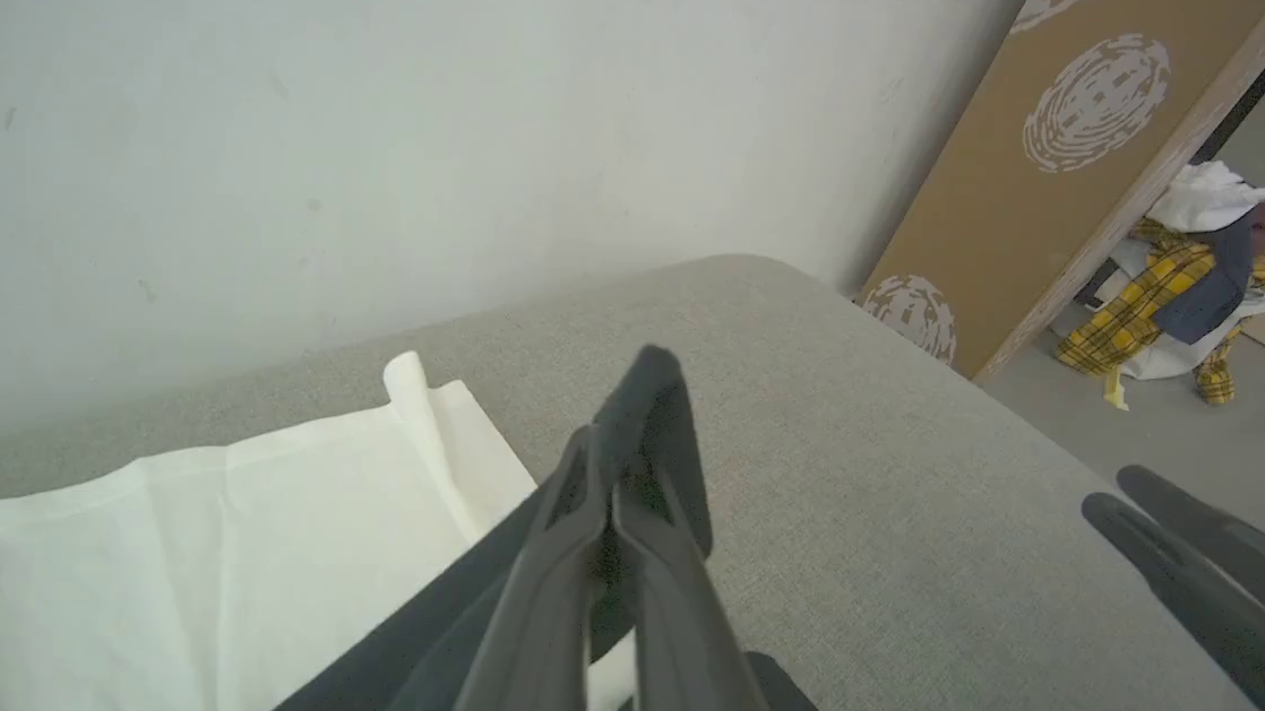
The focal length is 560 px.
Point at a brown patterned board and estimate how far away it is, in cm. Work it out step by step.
Location: (1086, 148)
Opposite edges: (999, 52), (1162, 186)
Size in the image = √((1162 - 999)² + (186 - 52)²) = 211 px
Actual size ≈ 28.2 cm
Distance = focal length · actual size / size in the image = 560 · 28.2 / 211 = 74.8 cm
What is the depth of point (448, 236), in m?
0.512
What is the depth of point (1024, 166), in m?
0.778
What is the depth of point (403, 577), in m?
0.244
